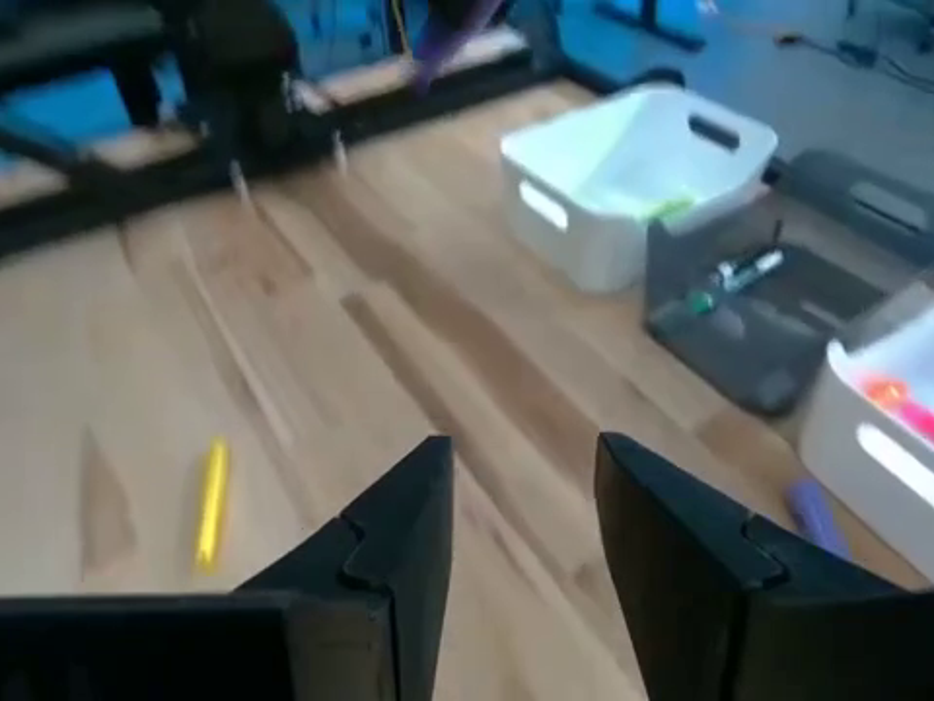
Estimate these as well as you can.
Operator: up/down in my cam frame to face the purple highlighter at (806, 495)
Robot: Down
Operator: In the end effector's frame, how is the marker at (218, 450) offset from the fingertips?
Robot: Left by 16.8cm; down by 14.1cm; forward by 24.9cm
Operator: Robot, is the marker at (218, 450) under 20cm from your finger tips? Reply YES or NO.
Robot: NO
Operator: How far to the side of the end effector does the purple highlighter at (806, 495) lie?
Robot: Right by 17.7cm
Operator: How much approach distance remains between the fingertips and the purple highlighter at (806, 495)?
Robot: 20.4cm
